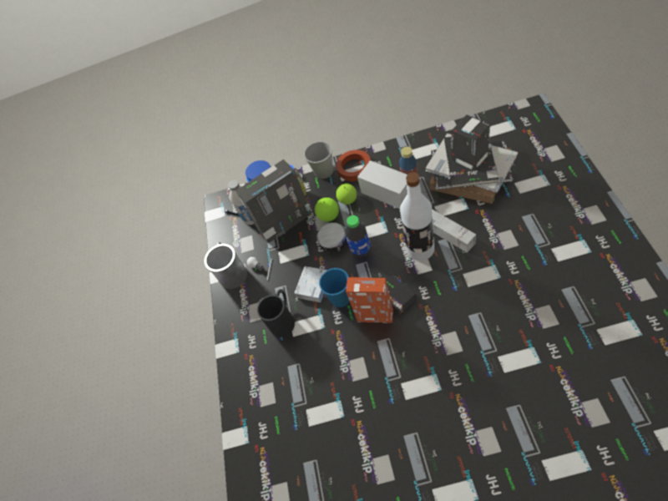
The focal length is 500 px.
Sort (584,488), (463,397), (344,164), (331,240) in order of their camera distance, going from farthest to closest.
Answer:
(344,164) → (331,240) → (463,397) → (584,488)

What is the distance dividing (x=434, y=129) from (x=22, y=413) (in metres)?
2.270

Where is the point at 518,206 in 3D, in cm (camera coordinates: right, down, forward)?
(51.0, -12.1, 139.8)

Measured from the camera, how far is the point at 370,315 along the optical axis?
49.73 inches

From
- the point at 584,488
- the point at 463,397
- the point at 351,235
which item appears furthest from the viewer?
the point at 351,235

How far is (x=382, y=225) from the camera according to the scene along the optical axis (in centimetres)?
145.7

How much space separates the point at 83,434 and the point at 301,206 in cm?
160.7

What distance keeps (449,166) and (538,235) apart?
1.005 feet

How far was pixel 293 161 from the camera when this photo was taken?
291.6 cm

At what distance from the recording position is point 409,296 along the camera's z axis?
128.6 cm

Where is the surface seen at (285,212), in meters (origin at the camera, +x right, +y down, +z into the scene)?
(-0.141, -0.110, 1.456)

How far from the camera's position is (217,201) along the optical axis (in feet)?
5.369

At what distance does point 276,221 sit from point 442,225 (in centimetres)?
47.0

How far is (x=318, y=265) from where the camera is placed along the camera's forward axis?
142.6 cm

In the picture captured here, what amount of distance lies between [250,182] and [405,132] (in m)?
1.689

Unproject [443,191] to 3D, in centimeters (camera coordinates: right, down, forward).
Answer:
(32.0, -17.1, 147.0)

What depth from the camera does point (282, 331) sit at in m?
1.303

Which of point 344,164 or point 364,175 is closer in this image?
point 364,175

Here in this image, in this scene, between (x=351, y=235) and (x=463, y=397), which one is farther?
(x=351, y=235)

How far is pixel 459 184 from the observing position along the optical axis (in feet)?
4.579

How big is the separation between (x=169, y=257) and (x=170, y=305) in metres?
0.297

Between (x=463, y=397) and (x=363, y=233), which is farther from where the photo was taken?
(x=363, y=233)

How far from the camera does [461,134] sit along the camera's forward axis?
133.7 centimetres
